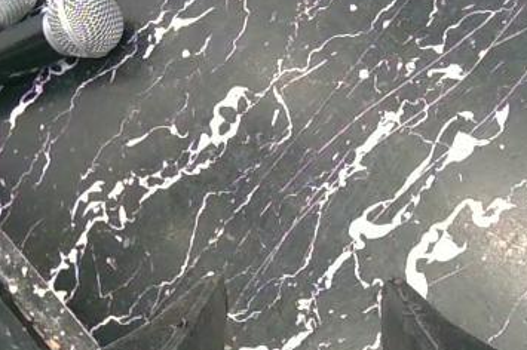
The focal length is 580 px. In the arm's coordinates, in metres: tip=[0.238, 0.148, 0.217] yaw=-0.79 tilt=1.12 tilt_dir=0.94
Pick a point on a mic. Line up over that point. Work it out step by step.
Mic: pixel (80, 24)
Going straight down, the gripper lands at: (416, 323)
Offset right in the image ~ -0.218 m
Offset up in the image ~ 0.206 m
Image right, in the arm's axes = (cos(yaw), sin(yaw)) = (cos(-0.79), sin(-0.79)) = (0.704, -0.710)
Image up, in the arm's axes = (-sin(yaw), cos(yaw)) = (0.710, 0.704)
Move = offset right * image right + offset up * image up = -0.218 * (0.704, -0.710) + 0.206 * (0.710, 0.704) = (-0.007, 0.300) m
New position = tip + move = (0.238, 0.148) + (-0.007, 0.300) = (0.231, 0.448) m
Distance to move = sqrt((-0.007)**2 + 0.300**2) = 0.300 m
Lined up to begin with (within 0.02 m)? 0.300 >= 0.02, so no
